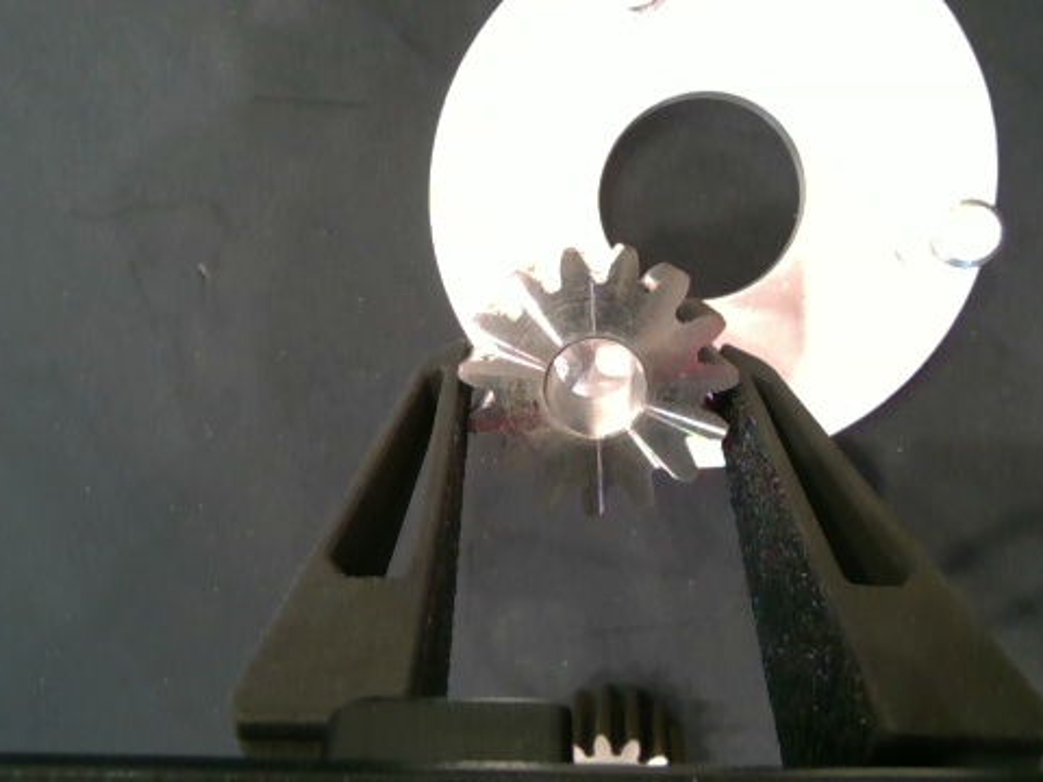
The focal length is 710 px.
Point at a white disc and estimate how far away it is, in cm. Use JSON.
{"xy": [852, 68], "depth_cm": 16.5}
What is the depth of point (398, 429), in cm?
9.7
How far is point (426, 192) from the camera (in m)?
0.188
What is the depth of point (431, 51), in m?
0.182
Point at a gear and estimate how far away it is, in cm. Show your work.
Position in the image: (598, 372)
Endpoints: (533, 455), (688, 281)
Apparent size = √((688 − 533)² + (455 − 281)²) = 233 px
Physical size ≈ 3.5 cm
Depth = focal length × physical size ÷ apparent size = 710 × 3.5 ÷ 233 = 10.7 cm
